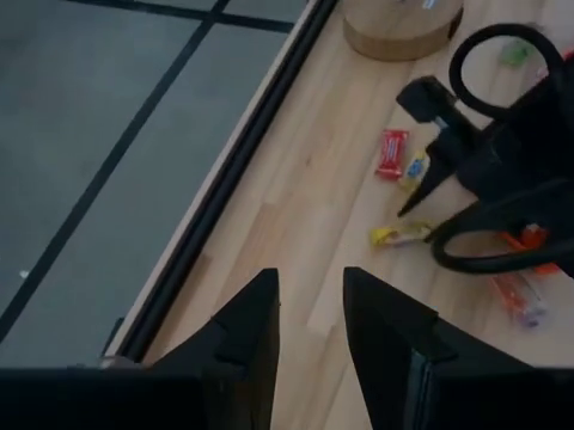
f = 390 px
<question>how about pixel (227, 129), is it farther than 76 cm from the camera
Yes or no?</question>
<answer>Yes</answer>
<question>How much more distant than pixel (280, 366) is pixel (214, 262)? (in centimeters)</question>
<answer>5.6 cm</answer>
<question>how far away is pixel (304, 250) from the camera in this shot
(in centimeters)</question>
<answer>38.9 cm</answer>
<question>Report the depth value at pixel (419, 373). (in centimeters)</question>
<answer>6.2 cm</answer>
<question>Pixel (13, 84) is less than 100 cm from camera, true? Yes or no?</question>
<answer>No</answer>
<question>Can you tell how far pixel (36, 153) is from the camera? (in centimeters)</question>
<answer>174.9 cm</answer>
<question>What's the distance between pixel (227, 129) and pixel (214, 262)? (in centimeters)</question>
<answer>127.0 cm</answer>
